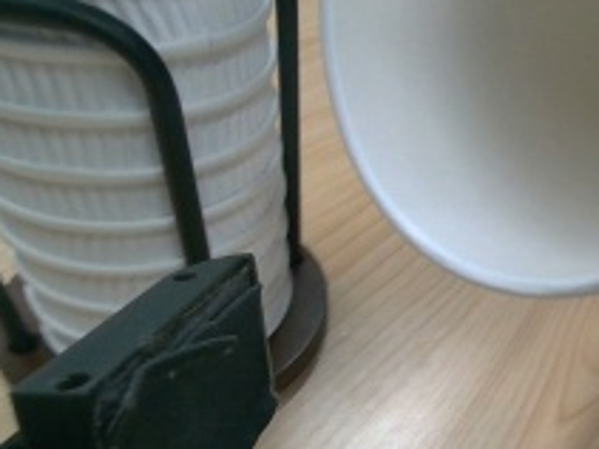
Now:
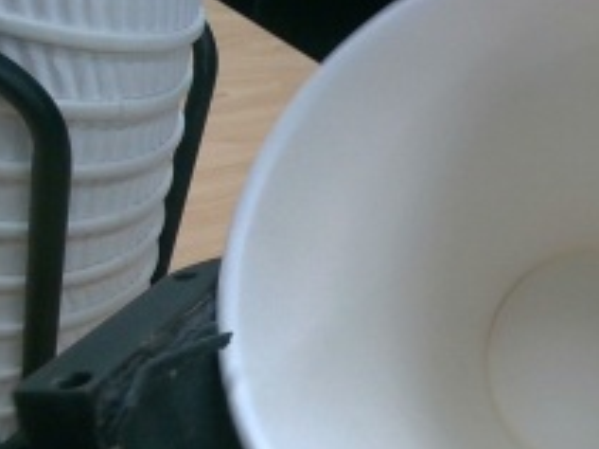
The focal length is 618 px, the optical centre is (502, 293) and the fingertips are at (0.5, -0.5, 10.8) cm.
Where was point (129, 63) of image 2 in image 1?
out of view
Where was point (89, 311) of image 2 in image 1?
[235, 242]
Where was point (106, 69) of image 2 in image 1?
[188, 4]
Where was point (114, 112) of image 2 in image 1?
[206, 45]
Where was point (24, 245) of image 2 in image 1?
[165, 188]
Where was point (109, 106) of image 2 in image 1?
[199, 40]
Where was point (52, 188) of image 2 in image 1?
[171, 130]
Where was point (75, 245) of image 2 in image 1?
[206, 182]
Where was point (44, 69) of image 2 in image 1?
[136, 16]
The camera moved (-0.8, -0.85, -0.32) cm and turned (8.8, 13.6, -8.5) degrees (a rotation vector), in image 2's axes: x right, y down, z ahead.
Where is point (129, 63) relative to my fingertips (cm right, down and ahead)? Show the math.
In image 1: out of view, so can't triangulate
Depth by eye ≈ 12.9 cm
Right of the camera = (x - centre x) · depth / focal length = (129 - 502) · 12.9 / 618 = -7.8 cm
Down from the camera = (y - centre y) · depth / focal length = (63 - 293) · 12.9 / 618 = -4.8 cm
Offset = (right, down, depth) - fingertips = (-7.8, -4.8, 12.9) - (0.5, -0.5, 10.8) = (-8.3, -4.3, 2.1) cm
Would the fingertips close on that exact spot? no
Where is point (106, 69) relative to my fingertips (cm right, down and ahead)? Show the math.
In image 1: (188, 4)
Lens distortion: small
Without the rotation = (188, 4) rotated by (-8.8, -13.6, 8.5) degrees = (53, 22)
Shift in x = 53 - 106 = -53 px
Pixels from centre = 53 - 502 = -449 px
Depth = (focal length · move right - pixels from centre · move ahead) / shift = (618 · (-0.8) - (-449) · (-0.32)) / (-53) = (-494.4 - 143.68) / (-53) = -638.08 / (-53) = 12.0 cm
Right of the camera = (x - centre x) · depth / focal length = (106 - 502) · 12.0 / 618 = -7.7 cm
Down from the camera = (y - centre y) · depth / focal length = (69 - 293) · 12.0 / 618 = -4.3 cm
Offset = (right, down, depth) - fingertips = (-7.7, -4.3, 12.0) - (0.5, -0.5, 10.8) = (-8.2, -3.8, 1.2) cm
Would the fingertips close on that exact spot? no
